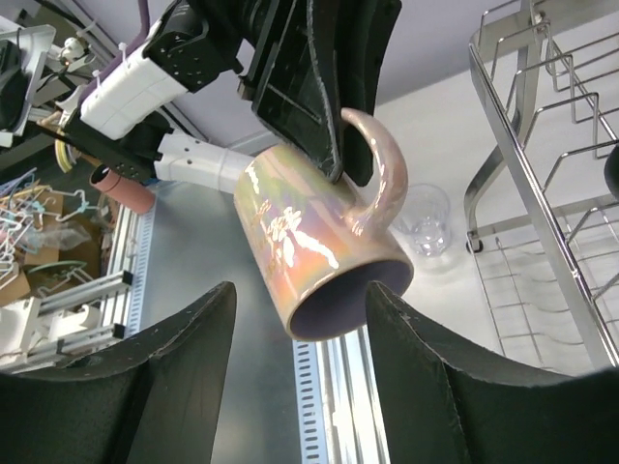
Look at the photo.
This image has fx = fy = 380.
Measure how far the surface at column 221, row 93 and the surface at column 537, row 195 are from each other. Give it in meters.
0.720 meters.

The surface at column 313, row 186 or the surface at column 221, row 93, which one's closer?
The surface at column 313, row 186.

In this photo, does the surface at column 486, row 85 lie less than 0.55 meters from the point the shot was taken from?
Yes.

